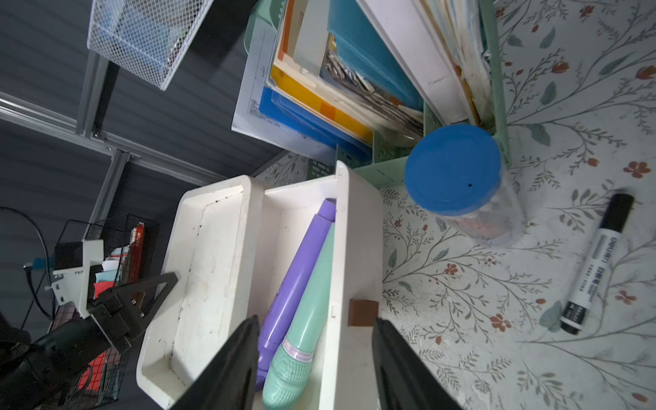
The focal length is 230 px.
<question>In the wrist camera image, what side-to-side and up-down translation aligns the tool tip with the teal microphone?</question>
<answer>31 mm left, 169 mm down.</answer>
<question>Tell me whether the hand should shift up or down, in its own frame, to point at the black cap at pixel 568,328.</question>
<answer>Down.</answer>
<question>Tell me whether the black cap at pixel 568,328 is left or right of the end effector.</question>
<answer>Right.</answer>
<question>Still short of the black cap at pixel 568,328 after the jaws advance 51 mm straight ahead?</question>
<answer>Yes.</answer>
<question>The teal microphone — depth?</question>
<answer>243 mm.</answer>
